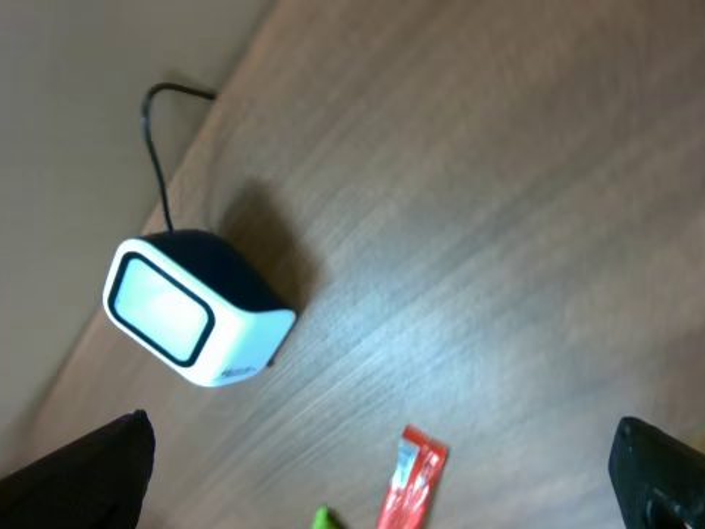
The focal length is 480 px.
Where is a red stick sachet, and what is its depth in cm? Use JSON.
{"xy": [410, 478], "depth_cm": 34.8}
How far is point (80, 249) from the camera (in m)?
0.45
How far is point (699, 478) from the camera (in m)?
0.07
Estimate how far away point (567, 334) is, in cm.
27.2
